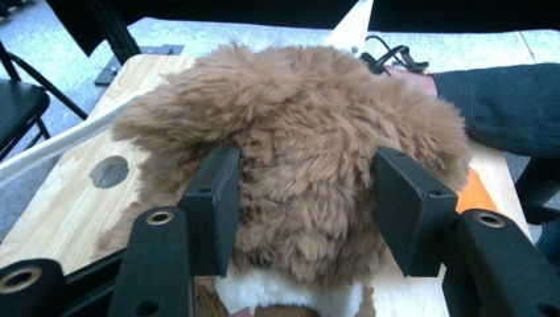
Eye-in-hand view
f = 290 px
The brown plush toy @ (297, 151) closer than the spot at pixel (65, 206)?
yes
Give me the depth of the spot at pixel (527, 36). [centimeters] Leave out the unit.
142.4
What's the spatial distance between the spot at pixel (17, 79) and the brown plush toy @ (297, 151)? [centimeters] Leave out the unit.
104.3
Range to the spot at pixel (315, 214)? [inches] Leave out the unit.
3.7
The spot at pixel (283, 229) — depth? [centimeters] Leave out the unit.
9.4
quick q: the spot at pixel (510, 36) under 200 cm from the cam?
yes
